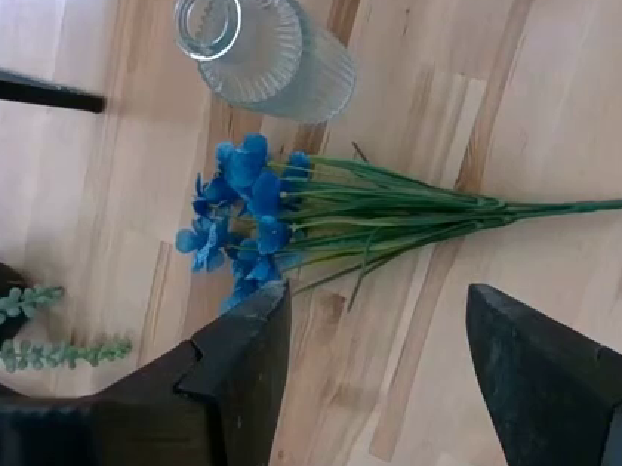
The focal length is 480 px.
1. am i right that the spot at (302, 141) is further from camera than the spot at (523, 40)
Yep
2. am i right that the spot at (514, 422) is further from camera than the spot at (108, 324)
Nope
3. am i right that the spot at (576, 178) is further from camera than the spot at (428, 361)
Nope
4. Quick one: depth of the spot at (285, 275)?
Around 32.5 centimetres
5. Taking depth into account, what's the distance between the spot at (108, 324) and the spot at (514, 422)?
Around 35.4 centimetres
